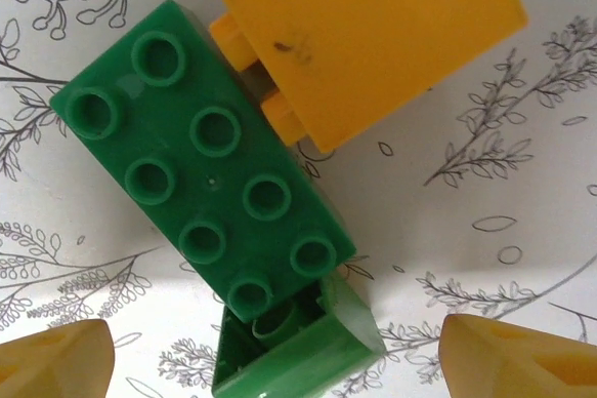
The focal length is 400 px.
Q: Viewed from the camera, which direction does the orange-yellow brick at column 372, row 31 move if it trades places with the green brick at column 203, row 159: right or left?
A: left
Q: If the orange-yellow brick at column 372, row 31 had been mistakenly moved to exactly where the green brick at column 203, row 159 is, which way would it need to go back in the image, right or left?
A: right
